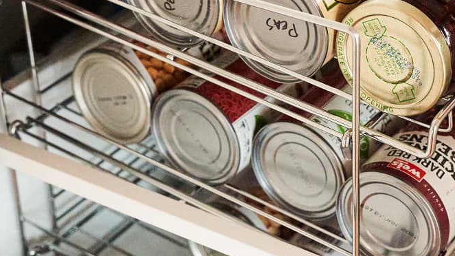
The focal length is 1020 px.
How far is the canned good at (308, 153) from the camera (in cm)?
92.6
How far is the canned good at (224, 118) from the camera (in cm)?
95.7
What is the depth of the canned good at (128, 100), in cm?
99.3
